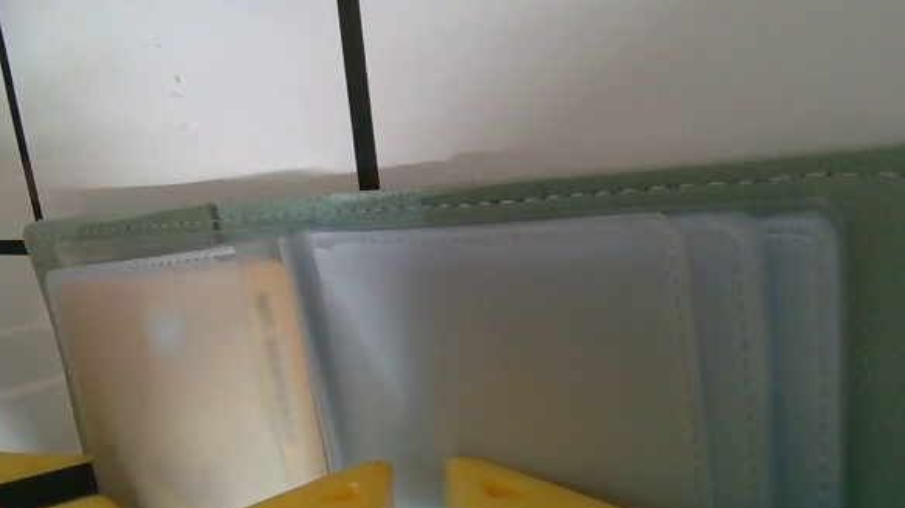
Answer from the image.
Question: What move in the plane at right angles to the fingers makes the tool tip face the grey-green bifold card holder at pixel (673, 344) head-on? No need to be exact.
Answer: 3 centimetres to the right and 3 centimetres up, then it's aligned.

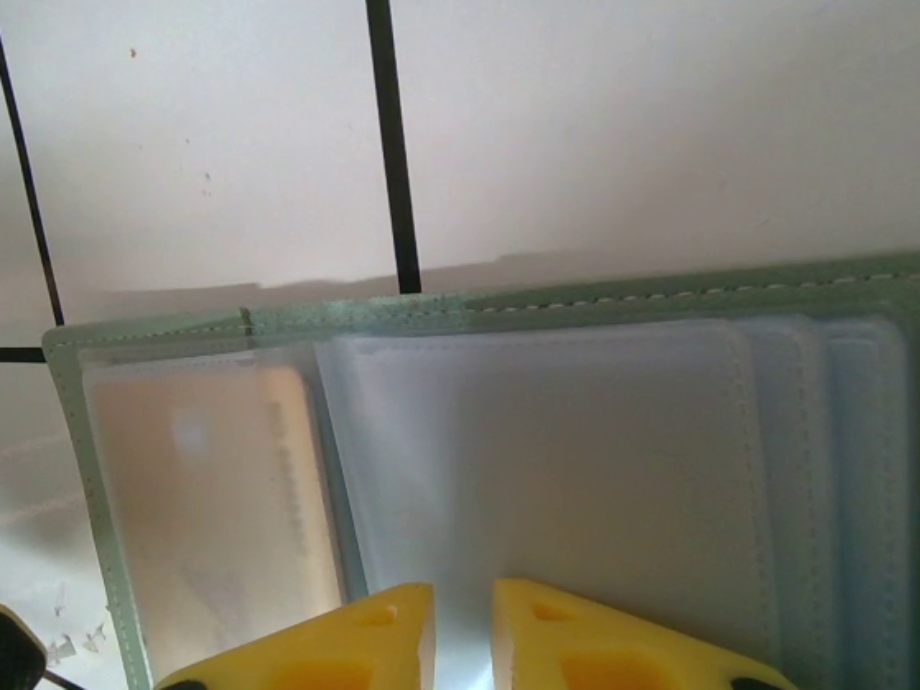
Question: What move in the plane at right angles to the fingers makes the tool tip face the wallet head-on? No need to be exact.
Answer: 3 centimetres to the right and 3 centimetres up, then it's aligned.

